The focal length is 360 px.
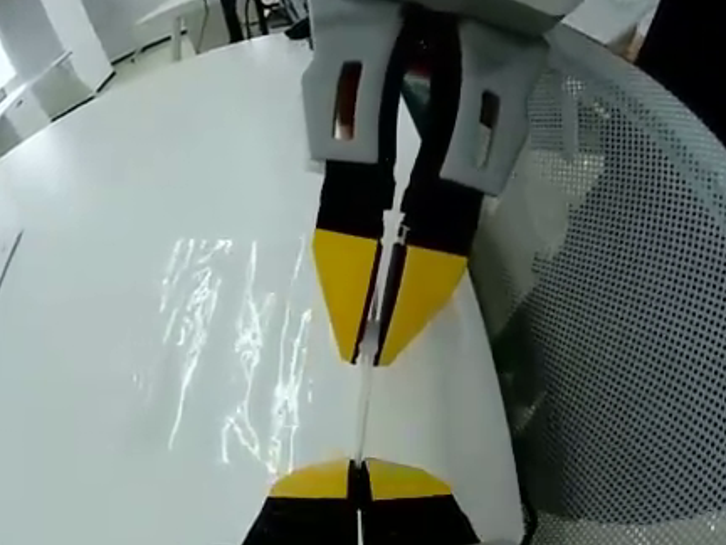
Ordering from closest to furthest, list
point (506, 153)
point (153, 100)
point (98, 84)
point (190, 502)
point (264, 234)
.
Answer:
point (506, 153)
point (190, 502)
point (264, 234)
point (153, 100)
point (98, 84)

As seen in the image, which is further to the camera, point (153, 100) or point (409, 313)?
point (153, 100)

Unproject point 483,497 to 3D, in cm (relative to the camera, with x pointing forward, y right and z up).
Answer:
(16.4, 7.0, -12.6)

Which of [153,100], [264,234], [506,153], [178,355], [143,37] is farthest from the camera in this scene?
[143,37]

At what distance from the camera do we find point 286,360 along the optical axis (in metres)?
0.221

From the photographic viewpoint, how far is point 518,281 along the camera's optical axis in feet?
0.779

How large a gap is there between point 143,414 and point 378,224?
216mm

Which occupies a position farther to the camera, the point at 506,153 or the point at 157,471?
the point at 157,471

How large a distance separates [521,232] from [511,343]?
0.079 meters

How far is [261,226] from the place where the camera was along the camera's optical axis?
0.287 m

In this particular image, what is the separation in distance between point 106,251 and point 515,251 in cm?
37.5

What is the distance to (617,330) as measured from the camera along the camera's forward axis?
16.1 centimetres

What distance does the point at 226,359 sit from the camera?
22.3 cm

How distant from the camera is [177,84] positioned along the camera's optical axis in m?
0.507

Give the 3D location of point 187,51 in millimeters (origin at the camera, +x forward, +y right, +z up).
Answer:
(2272, -1428, 1865)

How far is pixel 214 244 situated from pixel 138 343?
10.4 cm

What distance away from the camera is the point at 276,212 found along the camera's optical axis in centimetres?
29.3

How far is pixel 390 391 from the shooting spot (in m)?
0.205

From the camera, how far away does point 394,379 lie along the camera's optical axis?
20.9 cm

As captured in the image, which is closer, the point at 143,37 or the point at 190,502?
the point at 190,502

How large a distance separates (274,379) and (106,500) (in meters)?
0.165

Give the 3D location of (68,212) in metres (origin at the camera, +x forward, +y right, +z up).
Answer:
(0.346, -0.388, 0.086)

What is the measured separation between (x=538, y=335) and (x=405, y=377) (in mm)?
94
